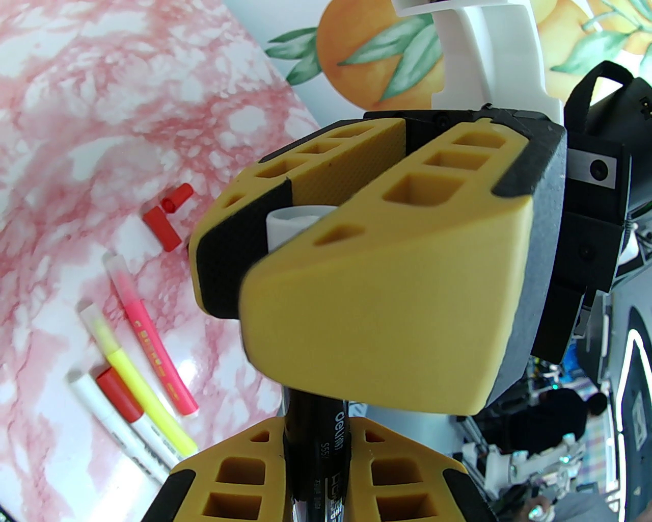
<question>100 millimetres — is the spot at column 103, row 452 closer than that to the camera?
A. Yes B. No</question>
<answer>B.</answer>
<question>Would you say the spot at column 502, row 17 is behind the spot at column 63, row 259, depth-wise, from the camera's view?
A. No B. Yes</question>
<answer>A.</answer>
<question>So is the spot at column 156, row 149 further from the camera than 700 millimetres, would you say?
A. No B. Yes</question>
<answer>A.</answer>
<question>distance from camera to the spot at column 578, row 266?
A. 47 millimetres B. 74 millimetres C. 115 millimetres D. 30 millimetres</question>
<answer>B.</answer>
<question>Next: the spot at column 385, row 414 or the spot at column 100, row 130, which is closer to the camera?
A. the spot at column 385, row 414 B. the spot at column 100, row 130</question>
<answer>B.</answer>
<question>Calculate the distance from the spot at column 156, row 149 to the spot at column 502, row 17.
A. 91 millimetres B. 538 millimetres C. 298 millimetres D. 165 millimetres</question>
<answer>C.</answer>
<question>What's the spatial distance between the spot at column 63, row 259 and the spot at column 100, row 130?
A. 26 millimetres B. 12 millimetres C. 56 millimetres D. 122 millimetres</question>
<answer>D.</answer>
